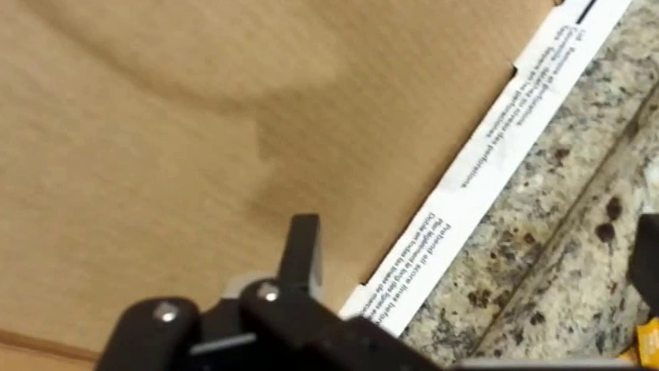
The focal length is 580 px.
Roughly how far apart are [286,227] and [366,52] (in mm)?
92

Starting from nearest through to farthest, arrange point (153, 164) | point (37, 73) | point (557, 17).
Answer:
point (37, 73) → point (153, 164) → point (557, 17)

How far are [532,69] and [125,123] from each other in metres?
0.214

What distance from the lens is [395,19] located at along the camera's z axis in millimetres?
266

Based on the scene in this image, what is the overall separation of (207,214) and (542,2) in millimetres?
216

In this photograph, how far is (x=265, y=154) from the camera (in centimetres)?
26.0

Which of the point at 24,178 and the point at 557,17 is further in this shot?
the point at 557,17

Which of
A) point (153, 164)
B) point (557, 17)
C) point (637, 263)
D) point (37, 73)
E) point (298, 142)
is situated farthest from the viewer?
point (557, 17)

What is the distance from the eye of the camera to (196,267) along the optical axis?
0.264 m

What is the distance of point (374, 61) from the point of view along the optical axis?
270 millimetres

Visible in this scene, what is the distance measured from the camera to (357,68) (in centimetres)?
26.7

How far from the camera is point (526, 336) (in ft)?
0.820

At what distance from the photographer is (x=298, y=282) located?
12.4 centimetres

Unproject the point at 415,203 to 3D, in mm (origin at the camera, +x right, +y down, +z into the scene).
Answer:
(49, 10, 325)

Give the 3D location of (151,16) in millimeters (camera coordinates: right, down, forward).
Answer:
(-63, -60, 210)

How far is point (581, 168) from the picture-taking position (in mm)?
275

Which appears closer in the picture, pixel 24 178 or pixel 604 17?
pixel 24 178

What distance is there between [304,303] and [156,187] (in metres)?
0.144

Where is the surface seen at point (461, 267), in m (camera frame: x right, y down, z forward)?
(0.069, 0.043, 0.297)

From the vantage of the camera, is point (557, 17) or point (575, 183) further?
point (557, 17)

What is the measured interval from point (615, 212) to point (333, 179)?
131mm

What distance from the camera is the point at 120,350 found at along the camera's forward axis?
3.91 inches

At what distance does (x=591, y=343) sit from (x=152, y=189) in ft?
0.661
